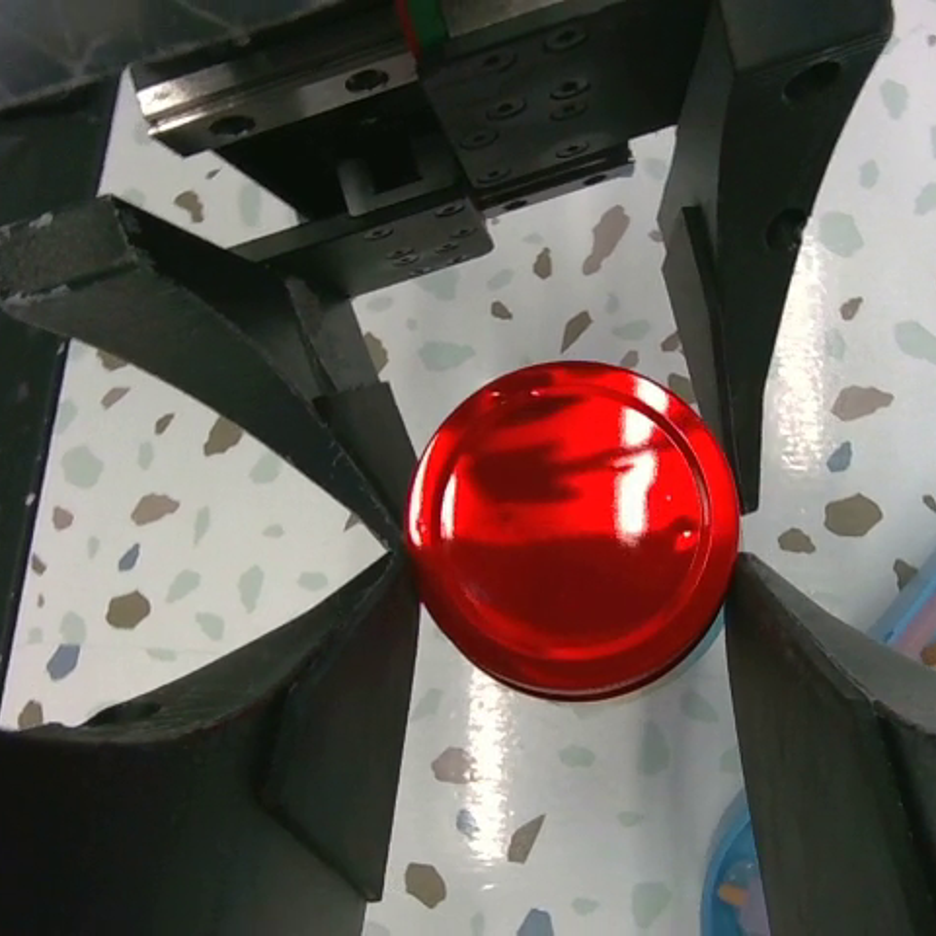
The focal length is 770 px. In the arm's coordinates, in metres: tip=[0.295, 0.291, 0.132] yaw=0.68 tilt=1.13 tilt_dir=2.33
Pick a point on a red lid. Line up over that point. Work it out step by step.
Red lid: at (574, 515)
Going straight down, the gripper lands at: (571, 572)
Offset right in the image ≈ 0.003 m
Offset up in the image ≈ 0.010 m
Image right, in the arm's axes = (cos(yaw), sin(yaw)) = (cos(0.68), sin(0.68)) = (0.778, 0.629)
Image up, in the arm's axes = (-sin(yaw), cos(yaw)) = (-0.629, 0.778)
Move = offset right × image right + offset up × image up = 0.003 × (0.778, 0.629) + 0.010 × (-0.629, 0.778) = (-0.004, 0.010) m
Goal = tip + move = (0.295, 0.291) + (-0.004, 0.010) = (0.291, 0.301) m
Distance to move = √((-0.004)² + 0.010²) = 0.011 m
Lined up before the move (within 0.02 m)? 0.011 < 0.02, so yes
